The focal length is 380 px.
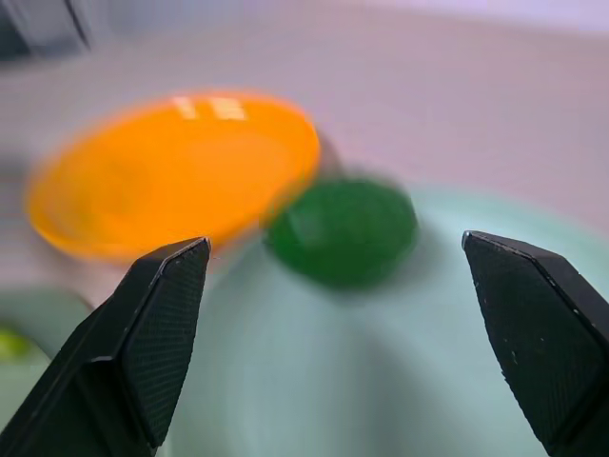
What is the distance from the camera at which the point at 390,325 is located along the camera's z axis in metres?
0.165

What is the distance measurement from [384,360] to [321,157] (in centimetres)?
17.2

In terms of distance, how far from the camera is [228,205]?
0.798 ft

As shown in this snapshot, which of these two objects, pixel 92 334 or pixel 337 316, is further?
pixel 337 316

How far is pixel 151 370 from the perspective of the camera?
66 mm

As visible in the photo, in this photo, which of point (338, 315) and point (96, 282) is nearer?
point (338, 315)

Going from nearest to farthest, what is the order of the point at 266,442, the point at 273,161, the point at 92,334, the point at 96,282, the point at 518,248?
the point at 92,334 → the point at 518,248 → the point at 266,442 → the point at 96,282 → the point at 273,161

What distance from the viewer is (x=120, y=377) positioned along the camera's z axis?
58 mm

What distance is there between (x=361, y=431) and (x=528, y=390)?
0.076m

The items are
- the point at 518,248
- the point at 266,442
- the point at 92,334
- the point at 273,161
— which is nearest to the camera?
the point at 92,334

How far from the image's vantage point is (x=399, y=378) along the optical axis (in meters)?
0.148

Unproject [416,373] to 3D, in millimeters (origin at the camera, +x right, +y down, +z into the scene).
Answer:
(46, 58, 148)

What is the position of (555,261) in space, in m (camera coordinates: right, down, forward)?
(0.051, 0.007, 0.074)

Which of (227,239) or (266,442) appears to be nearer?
(266,442)

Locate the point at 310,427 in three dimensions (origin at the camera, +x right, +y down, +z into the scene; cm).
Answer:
(0.4, 7.3, 13.6)

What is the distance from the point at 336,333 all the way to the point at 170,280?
10.5 centimetres

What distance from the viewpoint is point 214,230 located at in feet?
0.633

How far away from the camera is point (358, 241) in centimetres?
17.0

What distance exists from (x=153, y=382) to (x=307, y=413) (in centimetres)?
8.9

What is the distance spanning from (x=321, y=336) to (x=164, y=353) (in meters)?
0.102

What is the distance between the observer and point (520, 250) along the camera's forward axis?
0.259 ft

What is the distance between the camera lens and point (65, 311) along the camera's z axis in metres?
0.189

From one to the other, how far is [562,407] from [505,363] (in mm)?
17
